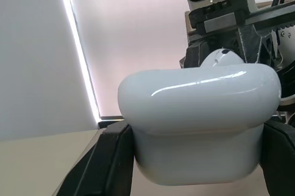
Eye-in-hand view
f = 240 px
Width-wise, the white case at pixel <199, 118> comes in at 5cm.
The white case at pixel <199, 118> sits 8cm from the camera.
